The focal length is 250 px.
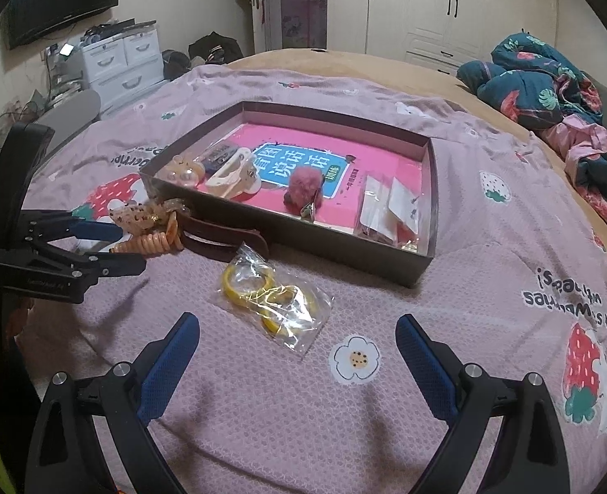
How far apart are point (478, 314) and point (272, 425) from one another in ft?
0.58

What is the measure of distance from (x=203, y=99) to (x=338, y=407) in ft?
1.92

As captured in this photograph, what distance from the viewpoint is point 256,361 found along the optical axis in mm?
151

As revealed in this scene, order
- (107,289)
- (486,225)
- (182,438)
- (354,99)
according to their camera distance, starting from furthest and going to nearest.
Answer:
(354,99) > (486,225) > (107,289) > (182,438)

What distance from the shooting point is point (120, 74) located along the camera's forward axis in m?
0.87

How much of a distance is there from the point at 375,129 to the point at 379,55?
2391 mm

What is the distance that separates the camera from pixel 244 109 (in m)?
0.37

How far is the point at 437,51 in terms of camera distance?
5.282 feet

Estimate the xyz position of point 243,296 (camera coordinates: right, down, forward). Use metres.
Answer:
(-0.042, 0.035, 0.173)

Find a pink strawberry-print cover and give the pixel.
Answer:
(548, 298)

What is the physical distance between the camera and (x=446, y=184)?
0.28 metres

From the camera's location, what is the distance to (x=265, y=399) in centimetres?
13.4

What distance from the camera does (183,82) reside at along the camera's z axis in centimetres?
58.7

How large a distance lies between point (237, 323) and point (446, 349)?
135mm

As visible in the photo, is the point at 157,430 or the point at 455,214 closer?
the point at 157,430

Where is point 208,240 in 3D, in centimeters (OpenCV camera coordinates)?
(-8.5, -0.6, 21.6)

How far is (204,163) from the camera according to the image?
275mm
